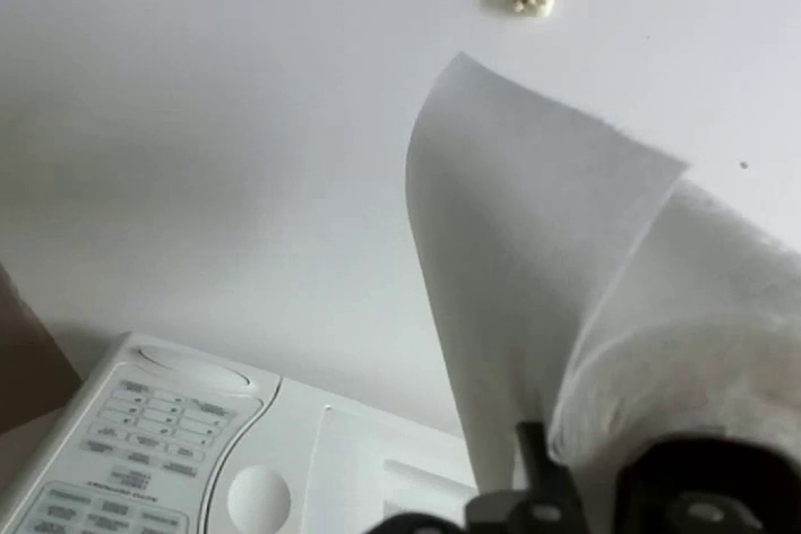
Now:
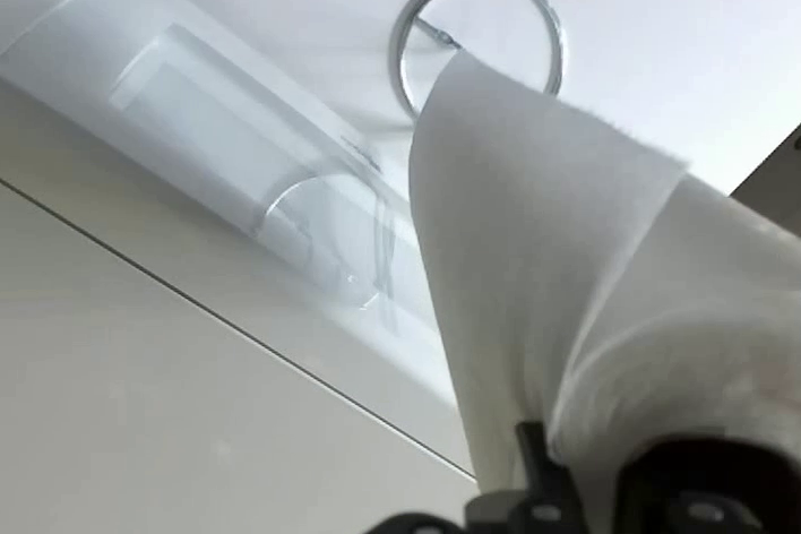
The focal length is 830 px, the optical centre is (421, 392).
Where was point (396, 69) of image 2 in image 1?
hidden
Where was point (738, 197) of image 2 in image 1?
out of view
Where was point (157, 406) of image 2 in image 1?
out of view
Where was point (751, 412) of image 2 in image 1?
moved
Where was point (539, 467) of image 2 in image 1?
on the gripper
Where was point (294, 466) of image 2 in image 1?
out of view
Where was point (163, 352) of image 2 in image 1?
out of view
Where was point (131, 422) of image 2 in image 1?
out of view
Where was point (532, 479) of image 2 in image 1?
on the gripper
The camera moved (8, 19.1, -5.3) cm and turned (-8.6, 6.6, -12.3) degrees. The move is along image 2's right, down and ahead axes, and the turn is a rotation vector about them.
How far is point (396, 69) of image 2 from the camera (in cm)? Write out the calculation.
Match in image 1: hidden, so can't triangulate
Estimated depth ≈ 62.3 cm
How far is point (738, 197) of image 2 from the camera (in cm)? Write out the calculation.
Match in image 1: out of view, so can't triangulate
Estimated depth ≈ 132.2 cm
